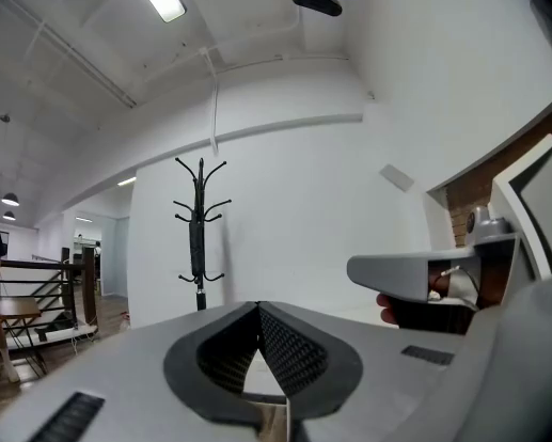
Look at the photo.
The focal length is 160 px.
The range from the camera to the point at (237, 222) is 1.122 metres.
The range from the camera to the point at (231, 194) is 1.172 metres.
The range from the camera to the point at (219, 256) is 1.092 metres.
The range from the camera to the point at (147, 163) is 1.396 metres.
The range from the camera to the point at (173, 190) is 1.266 metres.
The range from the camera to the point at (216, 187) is 1.204 metres.
